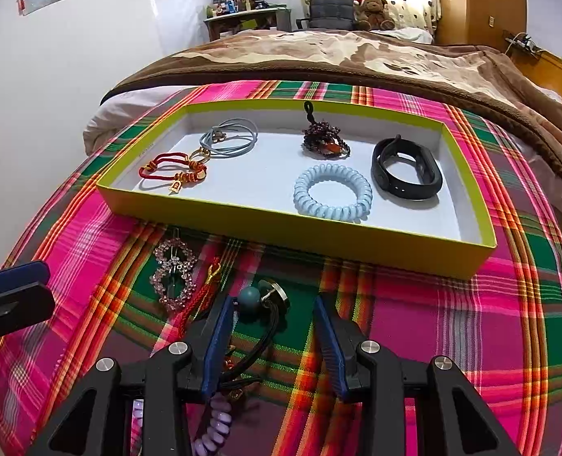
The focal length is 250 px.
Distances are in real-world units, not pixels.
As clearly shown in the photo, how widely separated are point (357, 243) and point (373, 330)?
4.5 centimetres

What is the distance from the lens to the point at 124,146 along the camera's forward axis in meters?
0.270

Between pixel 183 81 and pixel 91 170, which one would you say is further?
pixel 183 81

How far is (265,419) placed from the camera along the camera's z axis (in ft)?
0.287

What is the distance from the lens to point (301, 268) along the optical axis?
0.138 metres

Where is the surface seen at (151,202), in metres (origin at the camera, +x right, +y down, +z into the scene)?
(-0.084, -0.017, 0.148)

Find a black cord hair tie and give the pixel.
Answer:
(260, 344)

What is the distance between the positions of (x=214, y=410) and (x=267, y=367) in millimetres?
33

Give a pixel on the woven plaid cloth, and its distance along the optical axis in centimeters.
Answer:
(416,330), 10.8 centimeters

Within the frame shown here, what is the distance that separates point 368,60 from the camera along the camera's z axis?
2.416 feet

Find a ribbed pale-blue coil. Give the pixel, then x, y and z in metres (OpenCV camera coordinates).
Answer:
[332,196], at (0.035, -0.022, 0.169)

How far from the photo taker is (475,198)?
125mm

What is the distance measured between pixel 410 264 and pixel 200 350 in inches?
4.39

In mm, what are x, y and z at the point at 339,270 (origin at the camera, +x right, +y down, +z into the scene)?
(32, 23, 135)

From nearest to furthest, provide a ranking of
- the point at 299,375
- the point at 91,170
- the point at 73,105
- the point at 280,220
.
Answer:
the point at 299,375 < the point at 280,220 < the point at 91,170 < the point at 73,105

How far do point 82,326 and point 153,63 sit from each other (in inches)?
37.18

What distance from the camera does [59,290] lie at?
0.135 m

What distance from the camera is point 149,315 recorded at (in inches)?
4.89

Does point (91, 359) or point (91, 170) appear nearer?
point (91, 359)

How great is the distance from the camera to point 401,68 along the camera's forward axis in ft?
2.174

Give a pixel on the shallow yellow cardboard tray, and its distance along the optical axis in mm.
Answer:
(293, 224), 126 mm
